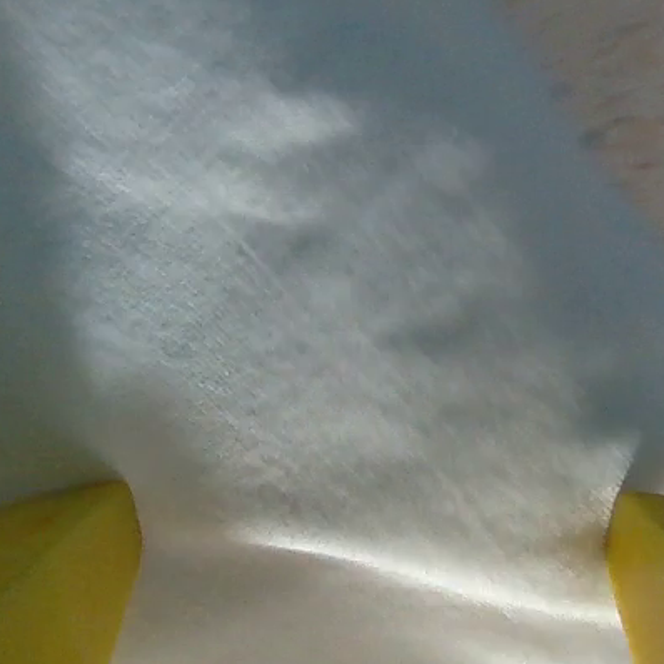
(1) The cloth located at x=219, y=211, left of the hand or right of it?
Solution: left
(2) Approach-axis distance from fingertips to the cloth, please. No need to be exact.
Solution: 16 mm
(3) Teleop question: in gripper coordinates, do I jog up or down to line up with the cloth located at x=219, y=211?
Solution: up
